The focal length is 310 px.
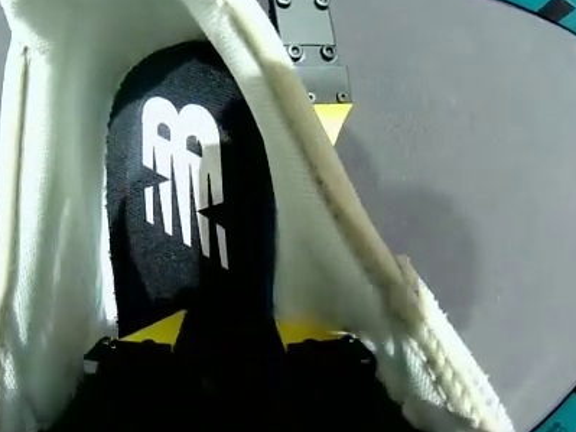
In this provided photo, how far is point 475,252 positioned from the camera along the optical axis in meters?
0.15

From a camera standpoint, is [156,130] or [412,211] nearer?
[156,130]

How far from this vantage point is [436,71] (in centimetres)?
15.7

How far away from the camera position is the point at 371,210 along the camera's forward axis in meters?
0.15

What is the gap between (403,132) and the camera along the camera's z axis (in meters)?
0.15

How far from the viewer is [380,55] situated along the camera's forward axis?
0.498 ft

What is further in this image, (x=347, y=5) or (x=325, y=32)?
(x=347, y=5)

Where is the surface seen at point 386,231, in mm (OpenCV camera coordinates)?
(49, 8, 146)

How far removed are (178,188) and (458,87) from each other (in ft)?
0.57

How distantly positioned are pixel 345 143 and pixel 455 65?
0.339 feet

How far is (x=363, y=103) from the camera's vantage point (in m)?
0.15

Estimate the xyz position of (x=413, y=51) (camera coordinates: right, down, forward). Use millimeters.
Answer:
(81, -96, 156)

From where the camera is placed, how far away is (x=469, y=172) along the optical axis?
0.16 metres

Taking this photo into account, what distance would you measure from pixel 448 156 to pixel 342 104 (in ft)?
0.32

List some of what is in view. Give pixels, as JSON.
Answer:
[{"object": "black insole", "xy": [186, 178]}]

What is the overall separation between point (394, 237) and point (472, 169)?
68 millimetres

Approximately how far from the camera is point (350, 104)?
91 mm
